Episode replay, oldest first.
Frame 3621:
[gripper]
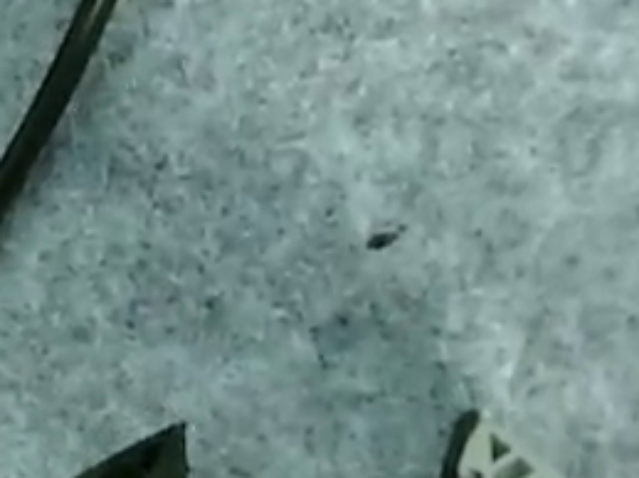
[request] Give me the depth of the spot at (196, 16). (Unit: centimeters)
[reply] 12.1
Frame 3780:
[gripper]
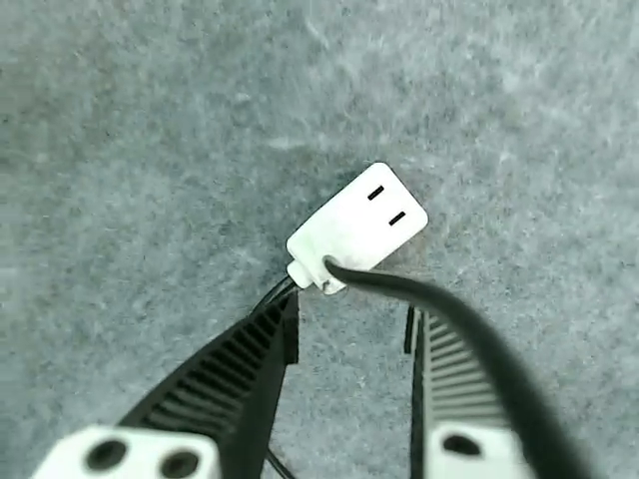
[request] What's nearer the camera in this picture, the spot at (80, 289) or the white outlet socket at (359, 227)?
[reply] white outlet socket at (359, 227)
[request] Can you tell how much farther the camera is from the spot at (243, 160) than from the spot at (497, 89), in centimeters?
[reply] 2.5
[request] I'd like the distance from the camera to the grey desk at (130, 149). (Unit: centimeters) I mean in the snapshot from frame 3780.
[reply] 17.8
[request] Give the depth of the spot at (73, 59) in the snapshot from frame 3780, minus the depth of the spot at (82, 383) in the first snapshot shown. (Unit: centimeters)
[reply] 4.1
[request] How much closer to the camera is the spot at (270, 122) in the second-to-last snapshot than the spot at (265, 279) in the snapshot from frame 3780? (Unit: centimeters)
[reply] 6.4
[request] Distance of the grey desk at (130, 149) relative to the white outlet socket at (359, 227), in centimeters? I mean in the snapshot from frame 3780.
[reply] 9.5
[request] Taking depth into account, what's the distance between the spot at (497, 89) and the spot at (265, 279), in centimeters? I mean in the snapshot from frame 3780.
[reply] 10.9
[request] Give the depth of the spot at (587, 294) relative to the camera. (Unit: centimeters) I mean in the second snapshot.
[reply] 16.9
